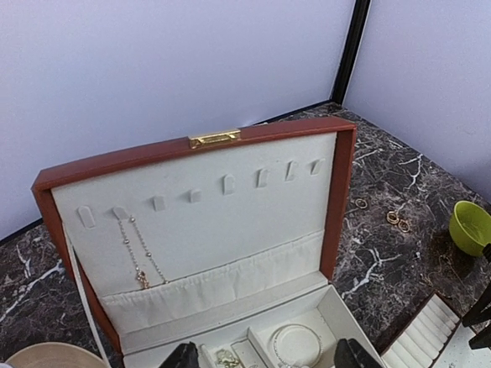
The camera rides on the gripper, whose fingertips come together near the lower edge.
(1) The gripper should point straight at the beige plate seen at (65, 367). How far must it move in each in-plane direction in centimeters?
Solution: left: 21.4 / down: 16.7
(2) For alignment with the box lid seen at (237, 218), would you move the gripper left or right?
Solution: left
(3) What's the along-axis gap between the gripper tips and the box lid in centimeters? Digits only.
Solution: 13.9
(4) Tell me the distance between the camera and the beige plate. (Unit: centimeters) Digits only.
Solution: 22.6
